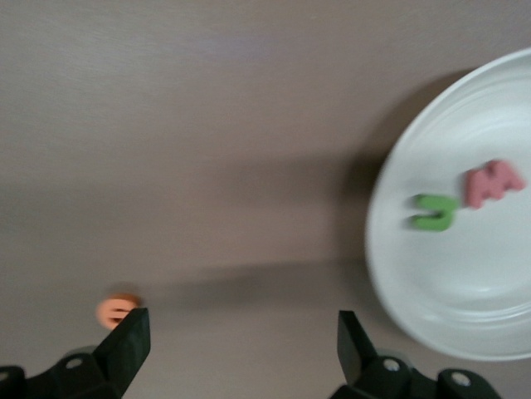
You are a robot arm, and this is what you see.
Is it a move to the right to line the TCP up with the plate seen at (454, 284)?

Yep.

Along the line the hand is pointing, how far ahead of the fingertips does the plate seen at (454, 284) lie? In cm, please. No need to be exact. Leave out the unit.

6

